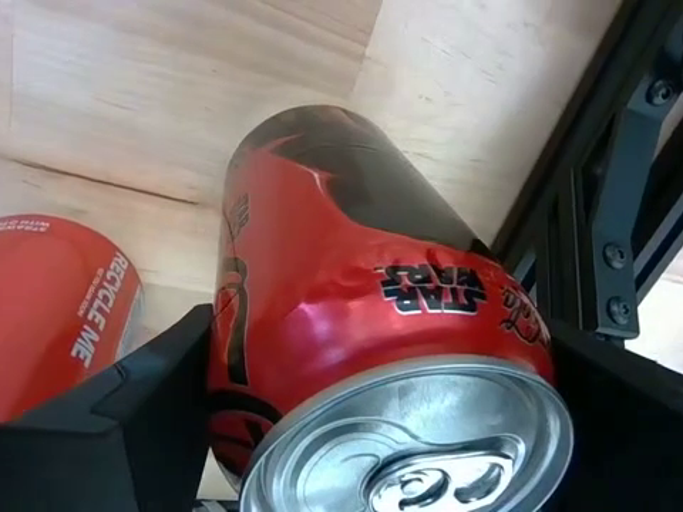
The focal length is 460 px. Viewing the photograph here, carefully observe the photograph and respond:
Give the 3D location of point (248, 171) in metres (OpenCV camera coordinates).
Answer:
(-0.024, -0.022, 0.120)

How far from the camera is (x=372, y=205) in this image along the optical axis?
8.5cm

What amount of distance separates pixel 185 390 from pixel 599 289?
0.423ft

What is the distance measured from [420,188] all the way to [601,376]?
0.050 meters

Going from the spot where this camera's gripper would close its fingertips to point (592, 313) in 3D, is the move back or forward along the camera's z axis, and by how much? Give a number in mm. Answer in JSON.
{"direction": "forward", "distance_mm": 36}

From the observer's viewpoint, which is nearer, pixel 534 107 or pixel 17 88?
pixel 17 88

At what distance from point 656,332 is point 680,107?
122mm

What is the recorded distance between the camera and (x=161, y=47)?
0.466 feet

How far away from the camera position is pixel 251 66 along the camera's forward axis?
5.86 inches

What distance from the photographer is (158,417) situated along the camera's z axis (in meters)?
0.069

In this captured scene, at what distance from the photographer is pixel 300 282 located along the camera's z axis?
70 millimetres

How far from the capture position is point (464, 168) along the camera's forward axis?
0.589ft

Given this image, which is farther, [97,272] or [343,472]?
[97,272]

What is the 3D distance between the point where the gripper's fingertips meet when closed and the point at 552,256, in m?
0.088

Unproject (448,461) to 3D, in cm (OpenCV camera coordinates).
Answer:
(1.6, 3.1, 7.0)

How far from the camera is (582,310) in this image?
14.9 cm

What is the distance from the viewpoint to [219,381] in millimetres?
74

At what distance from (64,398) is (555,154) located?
176mm

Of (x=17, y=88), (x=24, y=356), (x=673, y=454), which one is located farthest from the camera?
(x=17, y=88)

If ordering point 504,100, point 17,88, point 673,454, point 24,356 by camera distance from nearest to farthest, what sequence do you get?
point 673,454 < point 24,356 < point 17,88 < point 504,100

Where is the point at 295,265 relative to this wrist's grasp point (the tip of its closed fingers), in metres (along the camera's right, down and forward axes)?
(-0.017, -0.016, -0.035)

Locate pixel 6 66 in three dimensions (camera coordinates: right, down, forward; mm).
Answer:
(-102, -58, 138)

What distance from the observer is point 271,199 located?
0.096m

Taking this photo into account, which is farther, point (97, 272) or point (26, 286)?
point (97, 272)

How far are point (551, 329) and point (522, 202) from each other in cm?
10.8

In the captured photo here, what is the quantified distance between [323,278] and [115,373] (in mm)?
36

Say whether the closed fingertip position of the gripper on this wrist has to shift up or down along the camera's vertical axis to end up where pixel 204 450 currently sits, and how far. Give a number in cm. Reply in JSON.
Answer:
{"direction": "down", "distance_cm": 1.9}
